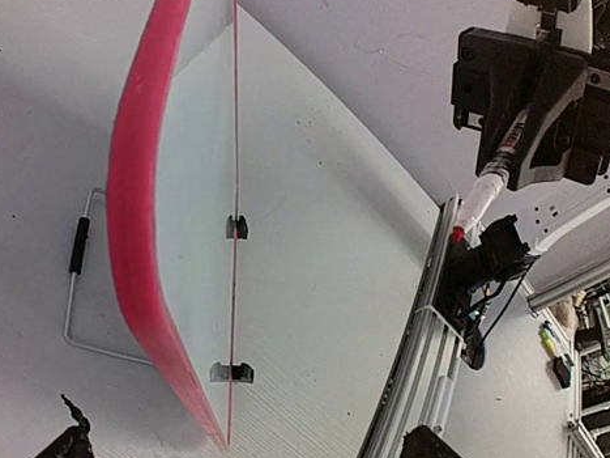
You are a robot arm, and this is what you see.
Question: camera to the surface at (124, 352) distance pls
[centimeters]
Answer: Roughly 34.5 centimeters.

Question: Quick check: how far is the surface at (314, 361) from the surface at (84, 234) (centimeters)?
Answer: Roughly 27.1 centimeters.

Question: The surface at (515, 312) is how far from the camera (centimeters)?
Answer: Roughly 82.2 centimeters.

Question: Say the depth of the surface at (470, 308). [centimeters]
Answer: Roughly 68.6 centimeters.

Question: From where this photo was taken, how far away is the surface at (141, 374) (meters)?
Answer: Roughly 0.345 meters.

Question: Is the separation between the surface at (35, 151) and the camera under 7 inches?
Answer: No.

